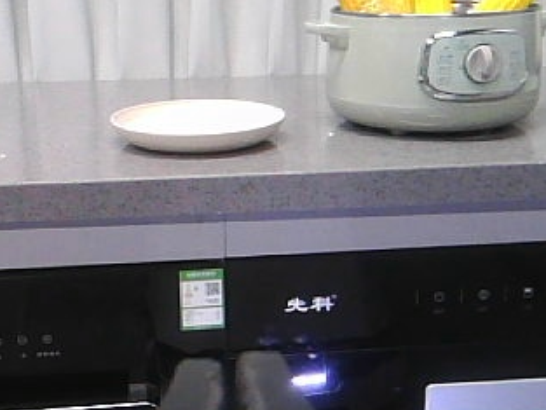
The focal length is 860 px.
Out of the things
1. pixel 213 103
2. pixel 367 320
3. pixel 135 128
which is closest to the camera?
pixel 367 320

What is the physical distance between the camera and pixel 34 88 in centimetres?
131.4

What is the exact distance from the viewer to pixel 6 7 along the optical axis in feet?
4.407

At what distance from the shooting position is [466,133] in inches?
38.18

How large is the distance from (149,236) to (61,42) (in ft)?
2.139

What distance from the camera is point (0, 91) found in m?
1.280

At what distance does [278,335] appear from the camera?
2.894ft

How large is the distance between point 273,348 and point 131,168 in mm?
233

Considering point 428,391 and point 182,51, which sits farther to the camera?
point 182,51

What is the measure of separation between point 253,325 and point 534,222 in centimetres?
29.9

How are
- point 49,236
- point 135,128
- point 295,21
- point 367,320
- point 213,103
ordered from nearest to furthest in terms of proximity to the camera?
point 49,236
point 367,320
point 135,128
point 213,103
point 295,21

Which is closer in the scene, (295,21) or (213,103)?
(213,103)

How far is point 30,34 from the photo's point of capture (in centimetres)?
136.3

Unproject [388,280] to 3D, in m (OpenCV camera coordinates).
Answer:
(0.116, 0.076, 0.880)

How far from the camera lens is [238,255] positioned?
2.786 feet

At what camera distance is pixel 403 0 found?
3.464 feet

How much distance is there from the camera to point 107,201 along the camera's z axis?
0.807m

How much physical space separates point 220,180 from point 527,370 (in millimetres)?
392

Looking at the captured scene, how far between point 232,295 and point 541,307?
32.1 centimetres

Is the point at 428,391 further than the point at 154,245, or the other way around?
the point at 428,391

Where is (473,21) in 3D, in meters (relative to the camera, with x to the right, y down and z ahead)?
(0.206, -0.189, 0.902)

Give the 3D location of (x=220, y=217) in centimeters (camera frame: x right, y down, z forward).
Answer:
(-5.1, 1.2, 83.2)
